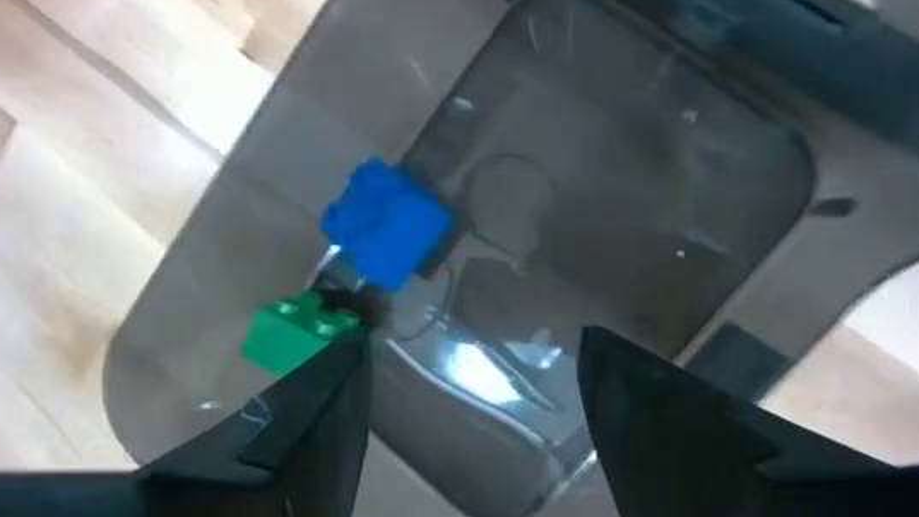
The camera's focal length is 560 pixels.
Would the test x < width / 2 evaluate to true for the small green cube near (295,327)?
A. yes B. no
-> A
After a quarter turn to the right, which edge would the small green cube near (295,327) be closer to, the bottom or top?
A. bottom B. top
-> B
